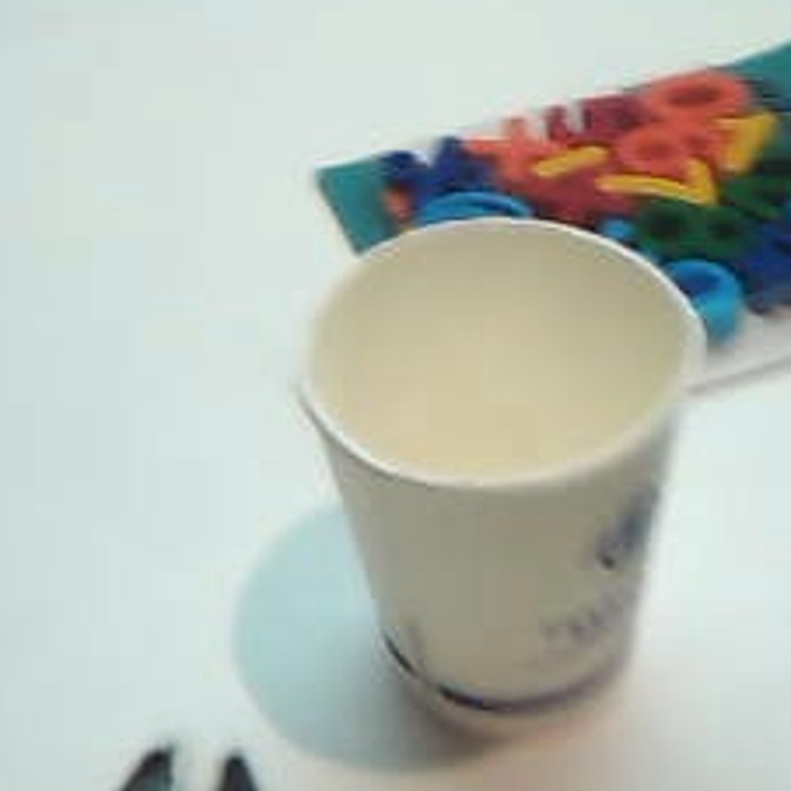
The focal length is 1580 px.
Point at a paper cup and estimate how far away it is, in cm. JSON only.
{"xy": [498, 362], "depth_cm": 32.9}
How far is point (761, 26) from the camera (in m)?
0.532
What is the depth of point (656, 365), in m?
0.302
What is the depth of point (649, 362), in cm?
30.5
